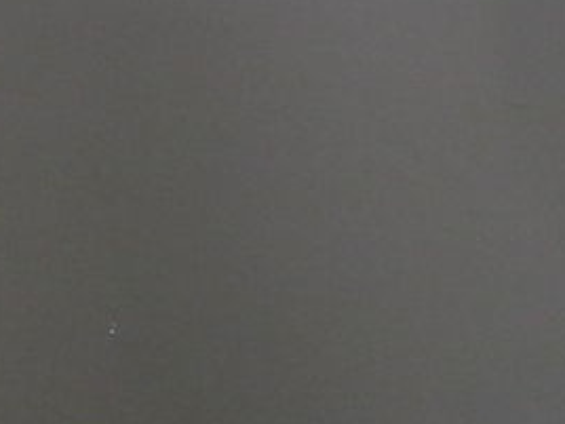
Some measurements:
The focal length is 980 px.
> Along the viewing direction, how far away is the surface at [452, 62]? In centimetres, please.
40.3 cm
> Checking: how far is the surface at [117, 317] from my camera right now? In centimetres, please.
36.3 cm
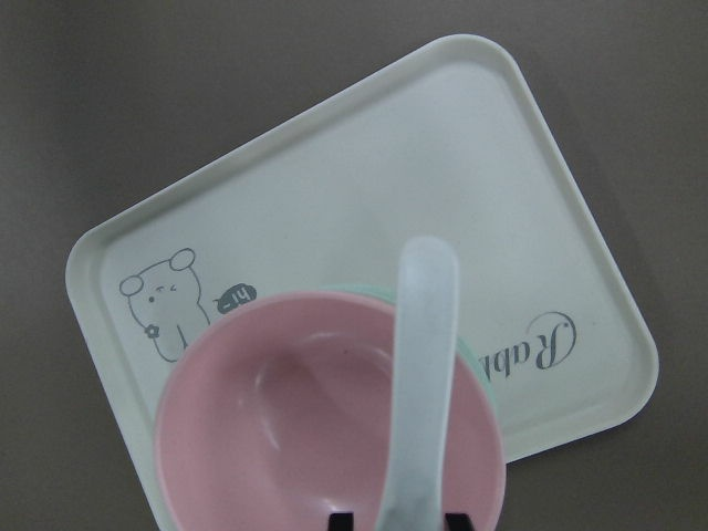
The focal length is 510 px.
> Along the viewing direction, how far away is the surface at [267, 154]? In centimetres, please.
30.8 cm
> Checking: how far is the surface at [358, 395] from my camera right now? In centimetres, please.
24.2 cm
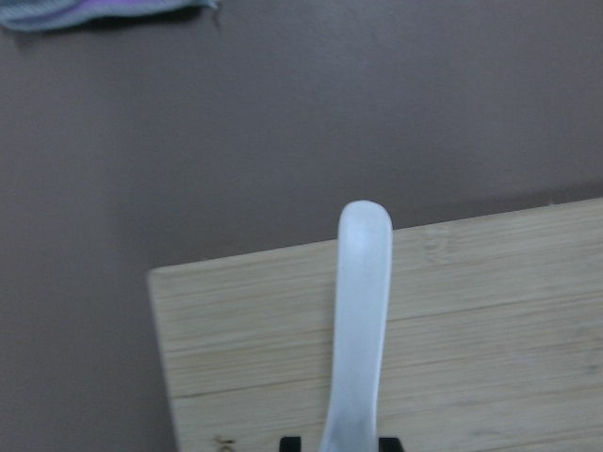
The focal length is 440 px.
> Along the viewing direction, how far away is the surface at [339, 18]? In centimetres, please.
22.7 cm
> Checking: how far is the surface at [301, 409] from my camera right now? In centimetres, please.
21.4 cm
